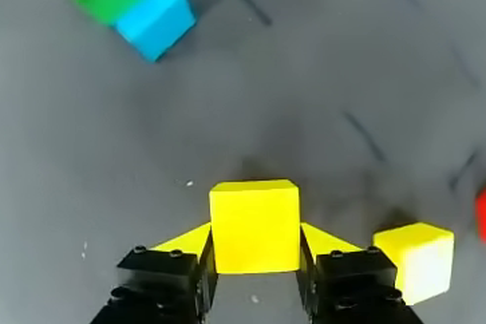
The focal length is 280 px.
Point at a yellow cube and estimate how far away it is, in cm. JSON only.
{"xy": [253, 213], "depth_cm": 8.9}
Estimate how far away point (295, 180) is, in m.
0.129
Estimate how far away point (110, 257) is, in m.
0.119
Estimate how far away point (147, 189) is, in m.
0.125
